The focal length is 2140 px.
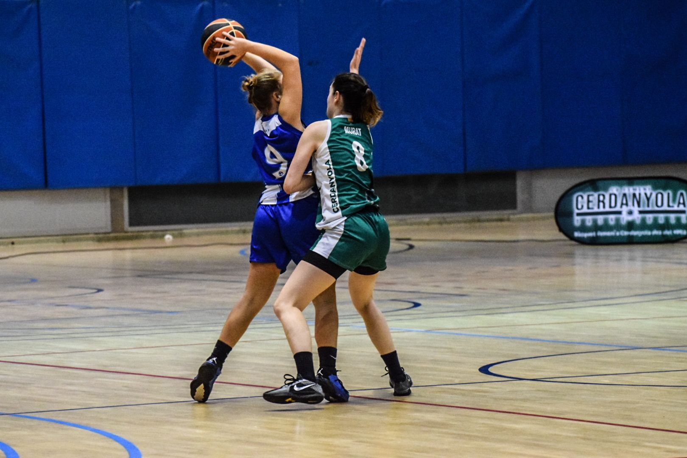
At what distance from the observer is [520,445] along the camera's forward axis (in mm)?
8906

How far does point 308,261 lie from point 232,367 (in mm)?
2761

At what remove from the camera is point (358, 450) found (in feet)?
29.0

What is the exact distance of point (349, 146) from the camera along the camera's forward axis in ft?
35.6

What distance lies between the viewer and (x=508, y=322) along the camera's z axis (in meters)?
16.9

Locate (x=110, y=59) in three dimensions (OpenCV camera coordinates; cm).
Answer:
(-403, -294, 3700)

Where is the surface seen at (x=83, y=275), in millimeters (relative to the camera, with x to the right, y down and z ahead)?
(-3213, 568, 26394)

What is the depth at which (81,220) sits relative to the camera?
3757cm

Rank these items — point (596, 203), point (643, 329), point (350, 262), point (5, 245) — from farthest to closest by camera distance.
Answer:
1. point (5, 245)
2. point (596, 203)
3. point (643, 329)
4. point (350, 262)

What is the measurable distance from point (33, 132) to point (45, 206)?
4.84 feet

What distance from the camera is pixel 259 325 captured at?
17381 mm

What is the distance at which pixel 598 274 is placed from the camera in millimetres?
23610

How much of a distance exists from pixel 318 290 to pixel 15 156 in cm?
2586

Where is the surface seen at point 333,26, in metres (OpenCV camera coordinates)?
(-0.19, -3.82, 40.27)

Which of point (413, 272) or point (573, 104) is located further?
point (573, 104)

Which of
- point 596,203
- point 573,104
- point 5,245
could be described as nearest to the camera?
point 596,203

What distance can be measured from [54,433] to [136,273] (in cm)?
1691

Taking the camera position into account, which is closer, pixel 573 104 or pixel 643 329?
pixel 643 329

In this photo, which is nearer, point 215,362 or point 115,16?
point 215,362

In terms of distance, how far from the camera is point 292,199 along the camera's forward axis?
11.2 meters

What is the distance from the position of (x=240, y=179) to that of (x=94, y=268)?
1142 centimetres

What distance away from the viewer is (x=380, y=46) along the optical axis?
41.0m

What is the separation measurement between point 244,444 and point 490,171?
112 feet
